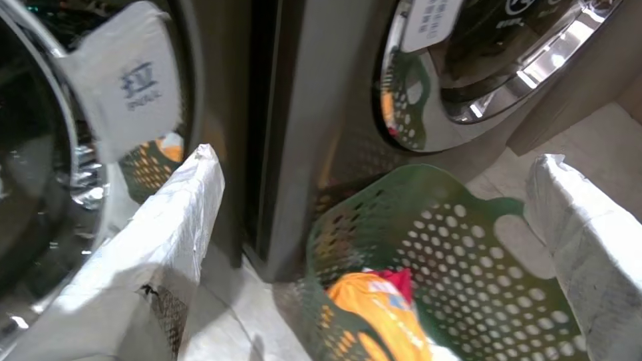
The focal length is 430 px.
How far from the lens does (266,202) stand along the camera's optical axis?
0.522m

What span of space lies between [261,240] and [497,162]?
65.7 centimetres

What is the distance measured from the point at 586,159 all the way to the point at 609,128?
164mm

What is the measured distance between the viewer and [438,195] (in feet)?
1.998

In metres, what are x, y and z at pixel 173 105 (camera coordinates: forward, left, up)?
(0.281, 0.095, 0.048)

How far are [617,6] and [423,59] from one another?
1.422 ft

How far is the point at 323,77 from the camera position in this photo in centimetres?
36.3

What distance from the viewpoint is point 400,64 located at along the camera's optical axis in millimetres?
380

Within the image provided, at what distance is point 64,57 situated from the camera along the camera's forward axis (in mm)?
206

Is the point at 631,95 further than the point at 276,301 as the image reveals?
Yes

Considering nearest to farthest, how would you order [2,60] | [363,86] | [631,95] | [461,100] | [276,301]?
1. [2,60]
2. [363,86]
3. [461,100]
4. [276,301]
5. [631,95]

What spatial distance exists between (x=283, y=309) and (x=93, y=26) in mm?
608

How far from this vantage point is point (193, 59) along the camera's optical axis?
0.891 feet

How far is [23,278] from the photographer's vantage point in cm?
31.7

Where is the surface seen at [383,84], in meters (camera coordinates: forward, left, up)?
(0.388, -0.056, 0.087)

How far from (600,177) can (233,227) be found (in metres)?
0.964

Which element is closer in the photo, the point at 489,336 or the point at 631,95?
the point at 489,336

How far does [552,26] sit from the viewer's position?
554 mm

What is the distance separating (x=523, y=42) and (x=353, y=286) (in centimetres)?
40.0

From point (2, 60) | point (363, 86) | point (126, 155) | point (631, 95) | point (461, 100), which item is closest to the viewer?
point (2, 60)

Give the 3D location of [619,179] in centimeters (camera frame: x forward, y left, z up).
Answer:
(105.4, -75.2, 0.4)

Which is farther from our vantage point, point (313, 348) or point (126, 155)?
point (313, 348)

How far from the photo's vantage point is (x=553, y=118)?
3.081ft
